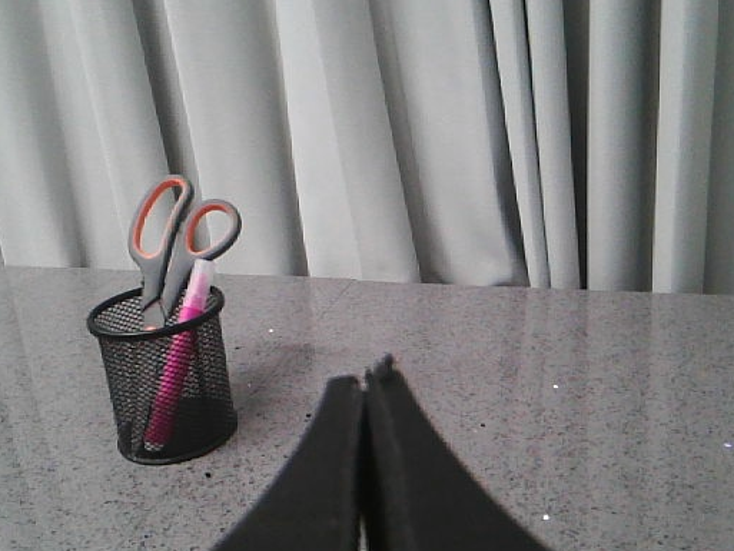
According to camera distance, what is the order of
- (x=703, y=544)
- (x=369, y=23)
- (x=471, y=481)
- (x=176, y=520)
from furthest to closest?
(x=369, y=23)
(x=176, y=520)
(x=703, y=544)
(x=471, y=481)

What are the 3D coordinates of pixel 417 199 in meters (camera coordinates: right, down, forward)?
(0.055, -0.083, 0.764)

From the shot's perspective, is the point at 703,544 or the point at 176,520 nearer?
the point at 703,544

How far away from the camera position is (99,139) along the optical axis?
2.613 feet

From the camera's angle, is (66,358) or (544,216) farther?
(544,216)

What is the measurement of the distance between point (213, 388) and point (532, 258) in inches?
14.85

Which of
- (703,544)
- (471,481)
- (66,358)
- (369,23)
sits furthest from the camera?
(369,23)

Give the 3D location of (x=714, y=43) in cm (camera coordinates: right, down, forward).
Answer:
(31.1, -20.7, 62.0)

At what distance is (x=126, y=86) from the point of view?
762mm

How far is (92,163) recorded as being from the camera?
33.43 inches

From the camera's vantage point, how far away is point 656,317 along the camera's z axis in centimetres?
62.4

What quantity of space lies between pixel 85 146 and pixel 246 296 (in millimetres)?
296

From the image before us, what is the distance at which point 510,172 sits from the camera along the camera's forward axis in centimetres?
72.4

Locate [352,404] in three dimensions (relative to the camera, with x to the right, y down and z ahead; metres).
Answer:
(-0.002, 0.018, 0.101)

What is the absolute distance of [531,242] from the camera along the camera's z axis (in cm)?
72.0

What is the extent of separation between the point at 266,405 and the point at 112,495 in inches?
4.98

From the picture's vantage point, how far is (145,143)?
0.79 m

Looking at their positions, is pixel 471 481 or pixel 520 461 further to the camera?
pixel 520 461

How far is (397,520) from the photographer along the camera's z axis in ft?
0.24

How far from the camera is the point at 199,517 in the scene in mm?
422

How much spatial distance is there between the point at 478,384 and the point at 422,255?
0.26m

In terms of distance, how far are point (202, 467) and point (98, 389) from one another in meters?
0.16

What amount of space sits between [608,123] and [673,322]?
19.6 centimetres
